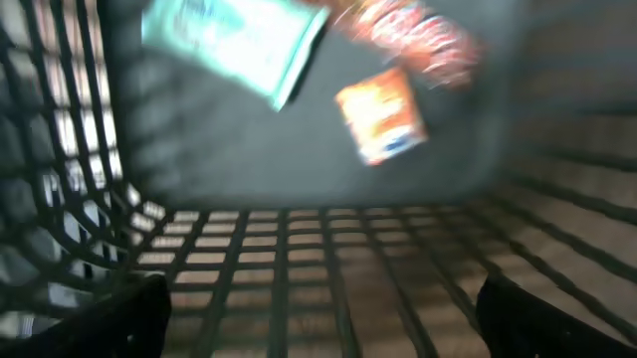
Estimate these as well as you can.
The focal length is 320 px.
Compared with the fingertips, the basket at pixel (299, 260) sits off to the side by 1.5 centimeters left.
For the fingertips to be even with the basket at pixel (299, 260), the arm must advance 11.3 centimeters.
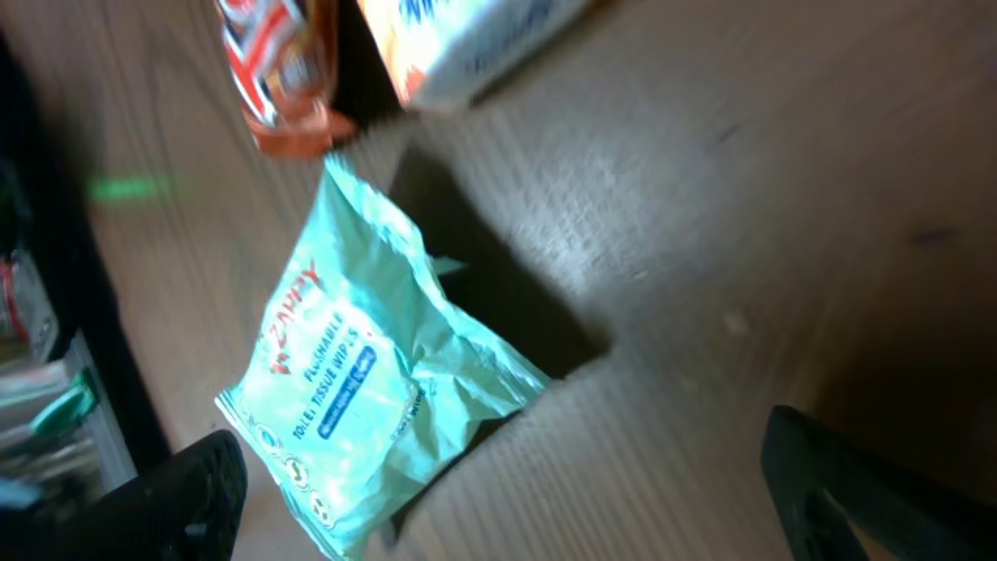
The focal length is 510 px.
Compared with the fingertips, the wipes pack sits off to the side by 3.2 centimeters left.
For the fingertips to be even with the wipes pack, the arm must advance 4.2 centimeters.
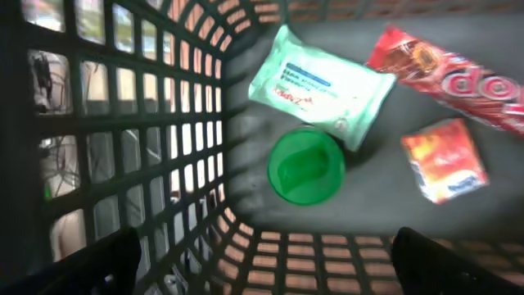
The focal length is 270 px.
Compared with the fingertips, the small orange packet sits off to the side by 17.8 centimeters right.
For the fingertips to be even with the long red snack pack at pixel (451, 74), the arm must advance 19.6 centimeters.
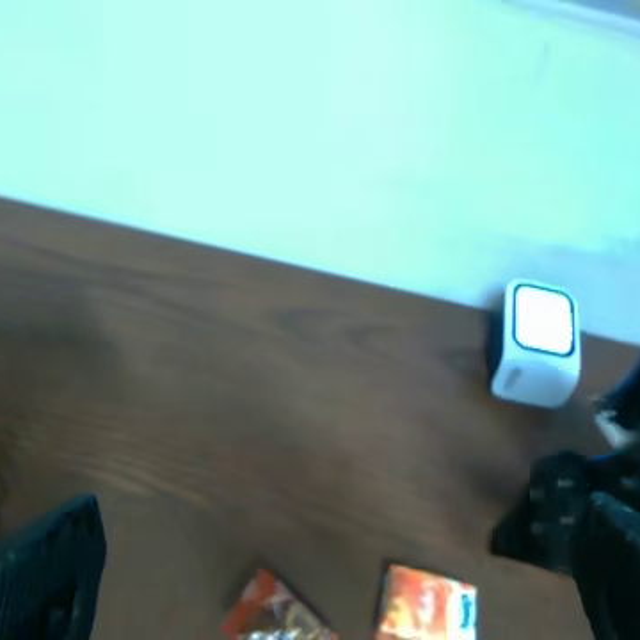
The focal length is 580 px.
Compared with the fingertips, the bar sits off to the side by 3.8 centimeters left.
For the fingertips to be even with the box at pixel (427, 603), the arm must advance 22.9 centimeters.
